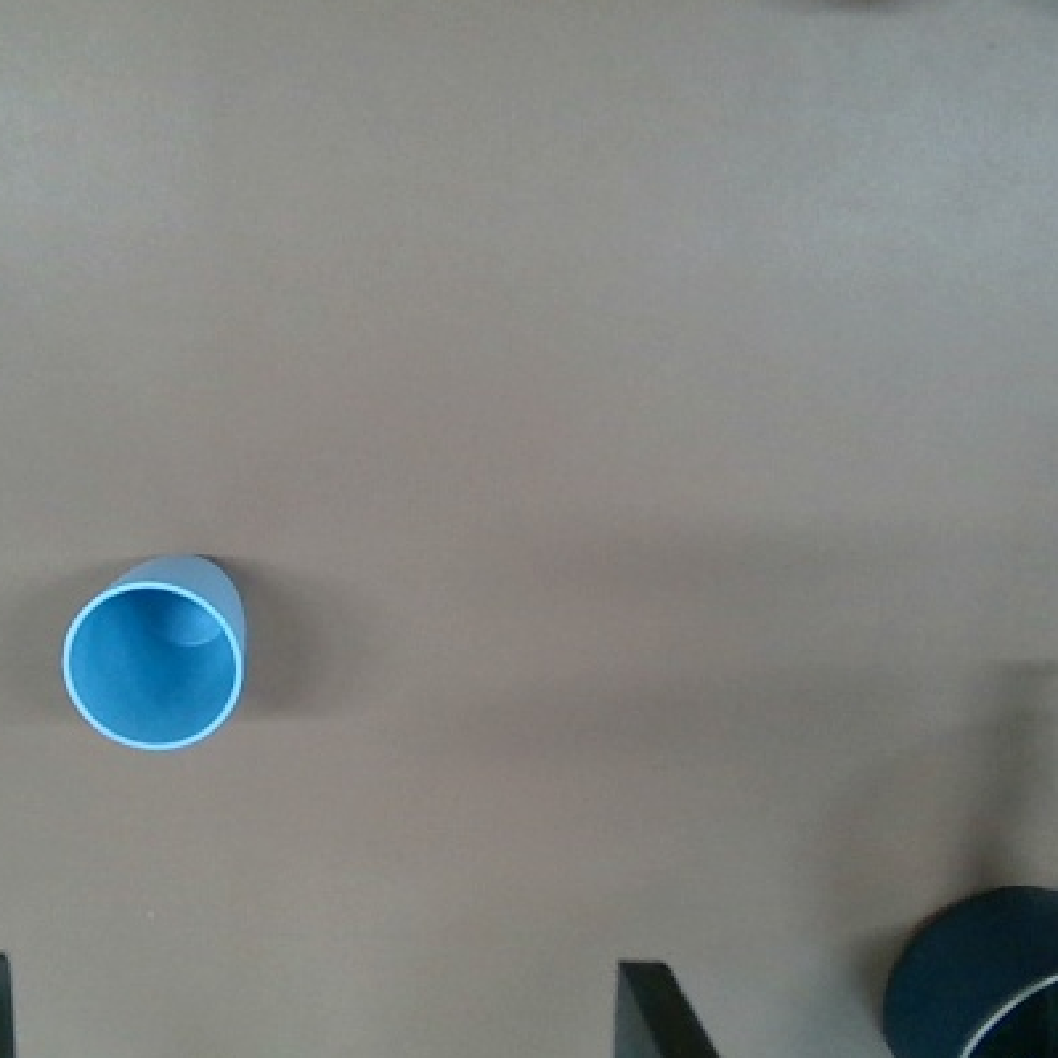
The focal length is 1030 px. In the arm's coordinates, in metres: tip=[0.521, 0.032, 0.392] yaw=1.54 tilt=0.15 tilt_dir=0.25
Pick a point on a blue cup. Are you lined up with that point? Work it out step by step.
Blue cup: at (152, 661)
Going straight down, the gripper lands at: (330, 533)
Offset right in the image ~ -0.093 m
Offset up in the image ~ -0.060 m
Image right, in the arm's axes = (cos(yaw), sin(yaw)) = (cos(1.54), sin(1.54)) = (0.031, 1.000)
Image up, in the arm's axes = (-sin(yaw), cos(yaw)) = (-1.000, 0.031)
Move = offset right * image right + offset up * image up = -0.093 * (0.031, 1.000) + (-0.060) * (-1.000, 0.031) = (0.057, -0.095) m
Target = tip + move = (0.521, 0.032) + (0.057, -0.095) = (0.578, -0.063) m
Distance to move = sqrt(0.057**2 + (-0.095)**2) = 0.111 m
Lined up (within 0.02 m)? 0.111 >= 0.02, so no
